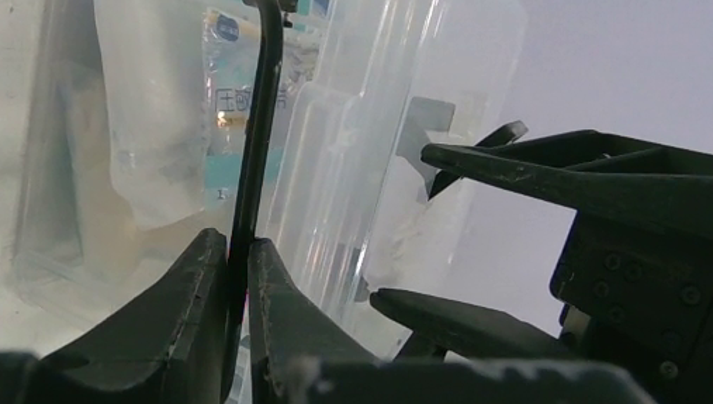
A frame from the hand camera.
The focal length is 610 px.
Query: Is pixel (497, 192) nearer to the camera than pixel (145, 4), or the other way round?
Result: Pixel (145, 4)
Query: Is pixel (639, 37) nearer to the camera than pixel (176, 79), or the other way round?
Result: Pixel (176, 79)
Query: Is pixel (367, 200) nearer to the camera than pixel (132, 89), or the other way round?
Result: Pixel (367, 200)
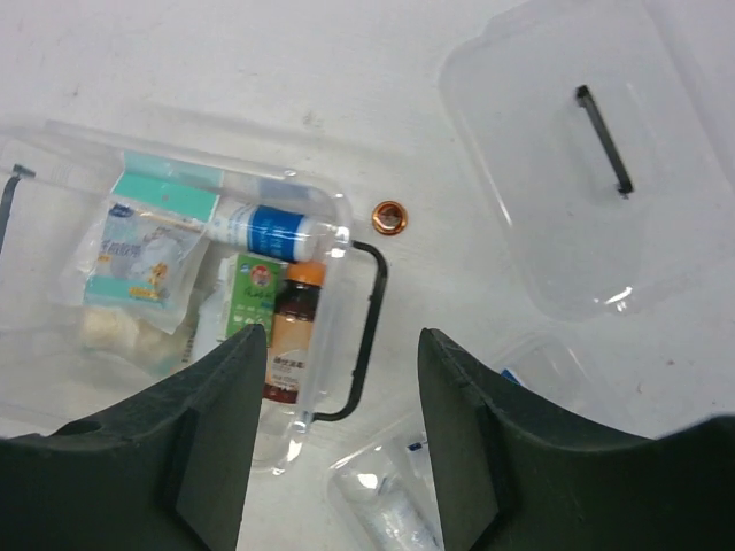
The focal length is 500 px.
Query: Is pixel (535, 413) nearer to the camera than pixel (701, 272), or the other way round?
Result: Pixel (535, 413)
